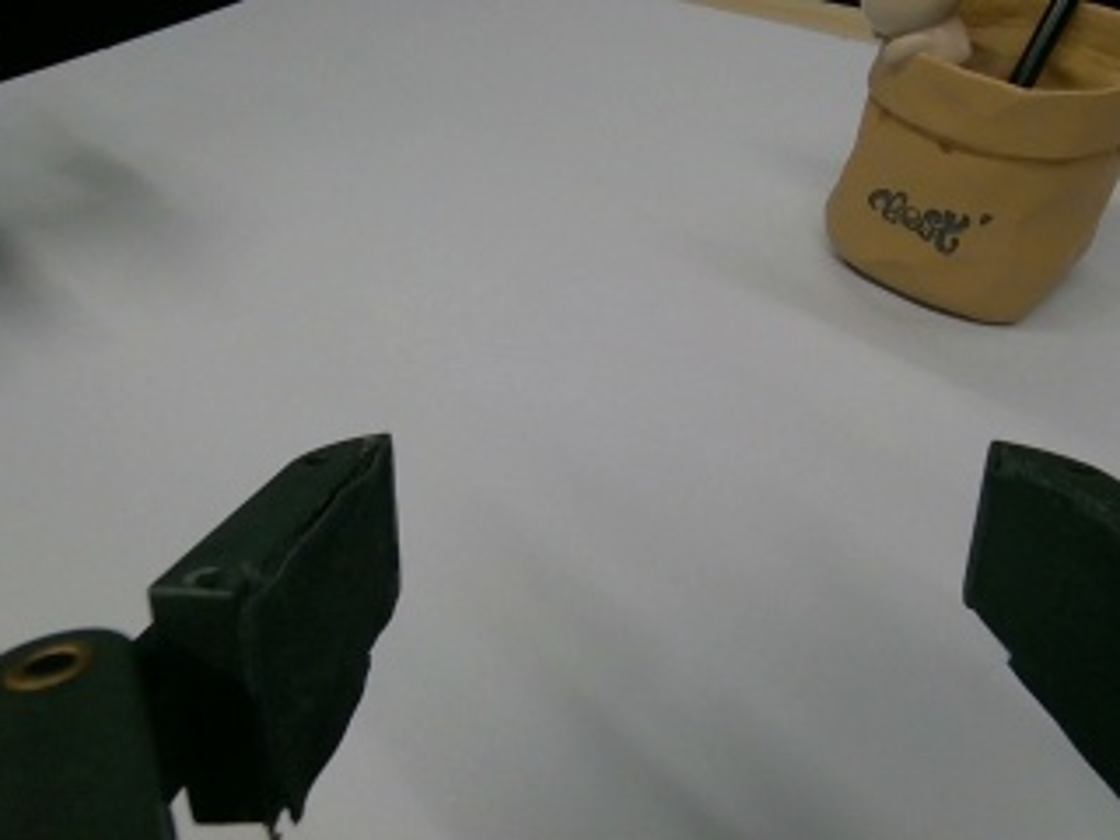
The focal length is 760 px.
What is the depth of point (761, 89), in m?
0.377
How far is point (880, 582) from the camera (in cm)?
18.5
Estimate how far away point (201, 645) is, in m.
0.063
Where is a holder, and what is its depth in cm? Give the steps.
Location: (985, 166)
Edges: (868, 100), (1111, 190)
Apparent size = √((1111 − 868)² + (190 − 100)²) = 259 px
Actual size ≈ 7.3 cm
Depth = focal length × actual size / apparent size = 760 × 7.3 / 259 = 21.4 cm
